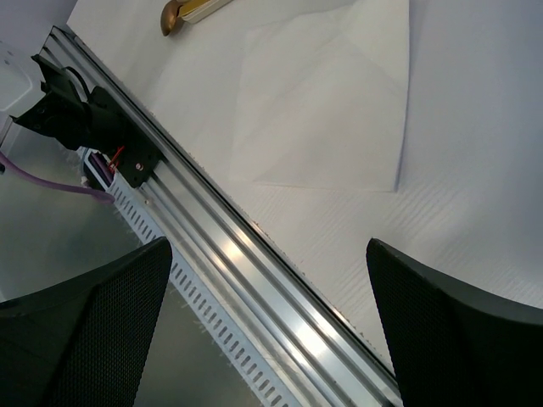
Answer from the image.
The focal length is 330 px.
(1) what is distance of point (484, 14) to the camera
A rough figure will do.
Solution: Point (484, 14) sits about 30 cm away.
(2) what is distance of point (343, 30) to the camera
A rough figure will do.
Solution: Point (343, 30) sits about 36 cm away.
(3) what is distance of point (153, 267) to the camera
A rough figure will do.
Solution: Point (153, 267) sits about 13 cm away.
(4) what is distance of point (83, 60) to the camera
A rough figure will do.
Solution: Point (83, 60) sits about 58 cm away.
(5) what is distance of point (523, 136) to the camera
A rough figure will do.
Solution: Point (523, 136) sits about 28 cm away.
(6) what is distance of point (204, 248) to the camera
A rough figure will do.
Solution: Point (204, 248) sits about 43 cm away.
